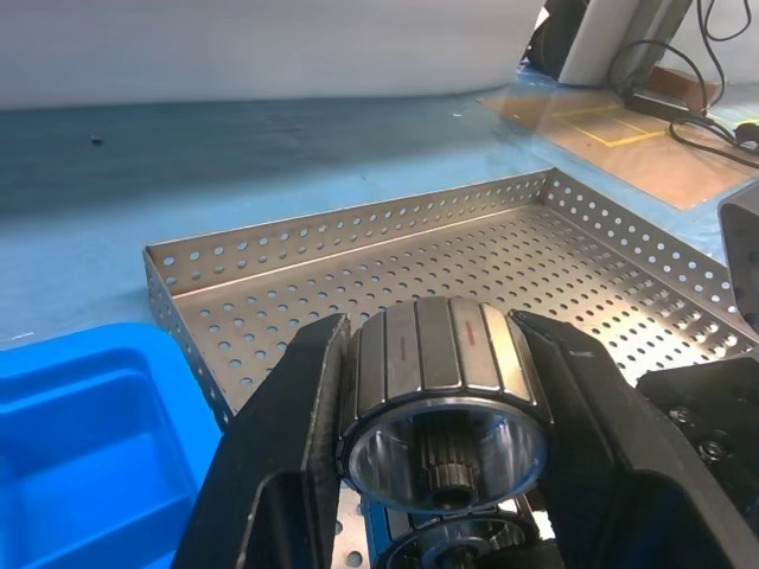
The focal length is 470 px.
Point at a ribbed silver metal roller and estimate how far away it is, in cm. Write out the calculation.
Position in the image: (465, 420)
Endpoints: (438, 514), (453, 298)
Size in the image = sqrt((453 - 438)^2 + (514 - 298)^2) = 217 px
Physical size: about 3.8 cm
Depth = focal length * physical size / size in the image = 470 * 3.8 / 217 = 8.2 cm
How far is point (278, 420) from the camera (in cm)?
6.7
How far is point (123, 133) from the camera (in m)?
0.41
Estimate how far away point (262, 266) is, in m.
0.30
